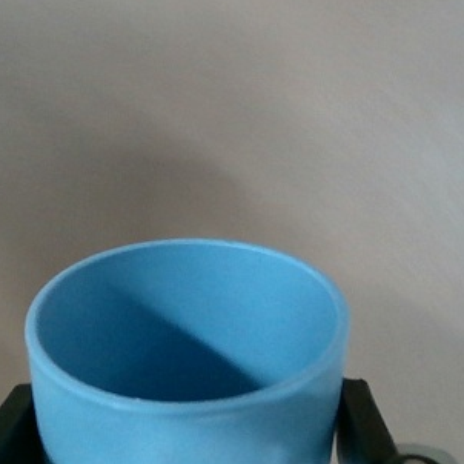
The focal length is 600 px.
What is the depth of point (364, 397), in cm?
14.2
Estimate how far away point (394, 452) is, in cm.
11.8
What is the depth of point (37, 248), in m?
0.280
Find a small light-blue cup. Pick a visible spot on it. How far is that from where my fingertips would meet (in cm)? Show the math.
Where the fingertips would meet: at (192, 401), depth ≈ 16.4 cm
Small light-blue cup: at (188, 355), depth ≈ 17.4 cm
Forward = object depth - fingertip depth = 17.4 - 16.4 = 1.0 cm
Right of the fingertips ≈ -0.2 cm
Down from the fingertips ≈ -1.0 cm
Total distance = sqrt(forward^2 + right^2 + down^2) = sqrt(1.0^2 + (-0.2)^2 + (-1.0)^2) = 1.4 cm
